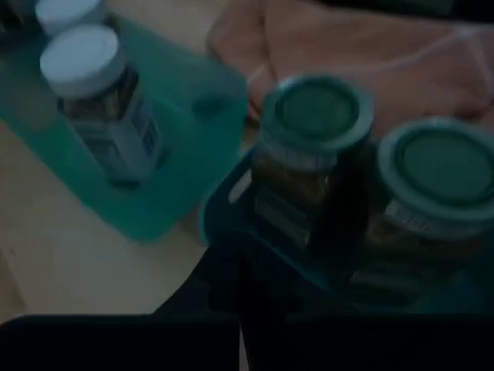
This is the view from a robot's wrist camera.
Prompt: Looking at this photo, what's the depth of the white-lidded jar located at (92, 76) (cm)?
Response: 17.2 cm

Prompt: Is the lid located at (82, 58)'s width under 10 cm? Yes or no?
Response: yes

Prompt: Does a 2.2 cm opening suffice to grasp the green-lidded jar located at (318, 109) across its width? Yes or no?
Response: no

